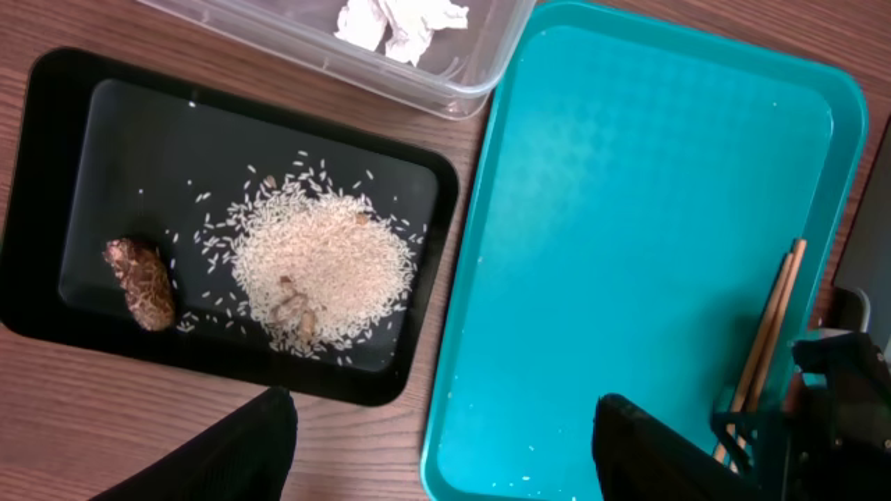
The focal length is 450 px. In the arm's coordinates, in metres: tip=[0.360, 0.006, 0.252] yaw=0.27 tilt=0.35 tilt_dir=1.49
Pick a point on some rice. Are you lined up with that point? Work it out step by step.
Rice: pixel (323, 260)
Where the gripper would land: (403, 254)
Offset right in the image ~ -0.059 m
Offset up in the image ~ -0.004 m
Image right, in the arm's axes = (cos(yaw), sin(yaw)) = (cos(0.27), sin(0.27)) = (0.964, 0.267)
Image up, in the arm's axes = (-sin(yaw), cos(yaw)) = (-0.267, 0.964)
Move = offset right * image right + offset up * image up = -0.059 * (0.964, 0.267) + (-0.004) * (-0.267, 0.964) = (-0.056, -0.020) m
Target = tip + move = (0.360, 0.006) + (-0.056, -0.020) = (0.304, -0.014) m
Distance to move = sqrt((-0.056)**2 + (-0.020)**2) = 0.059 m
Lined up (within 0.02 m)? 0.059 >= 0.02, so no
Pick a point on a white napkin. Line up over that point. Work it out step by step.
White napkin: pixel (404, 21)
Where the gripper would land: (403, 254)
Offset right in the image ~ -0.001 m
Offset up in the image ~ 0.157 m
Image right, in the arm's axes = (cos(yaw), sin(yaw)) = (cos(0.27), sin(0.27)) = (0.964, 0.267)
Image up, in the arm's axes = (-sin(yaw), cos(yaw)) = (-0.267, 0.964)
Move = offset right * image right + offset up * image up = -0.001 * (0.964, 0.267) + 0.157 * (-0.267, 0.964) = (-0.043, 0.151) m
Target = tip + move = (0.360, 0.006) + (-0.043, 0.151) = (0.317, 0.157) m
Distance to move = sqrt((-0.043)**2 + 0.151**2) = 0.157 m
Lined up before the move (within 0.02 m)? 0.157 >= 0.02, so no
